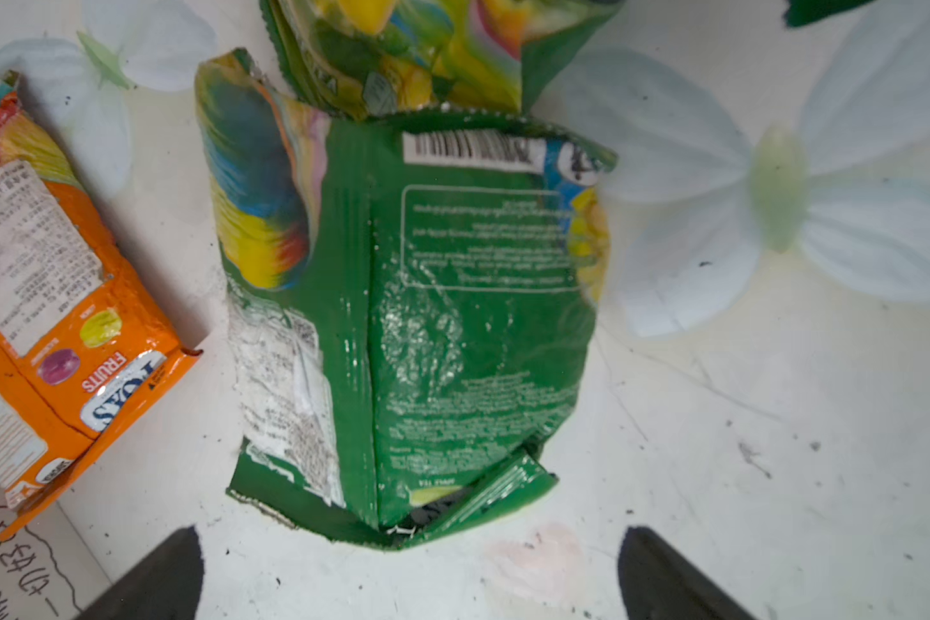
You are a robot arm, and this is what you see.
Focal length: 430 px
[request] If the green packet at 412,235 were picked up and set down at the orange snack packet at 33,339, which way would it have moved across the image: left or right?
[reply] left
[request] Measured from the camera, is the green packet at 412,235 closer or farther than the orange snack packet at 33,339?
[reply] closer
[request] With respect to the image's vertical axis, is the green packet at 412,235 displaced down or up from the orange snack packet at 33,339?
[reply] up
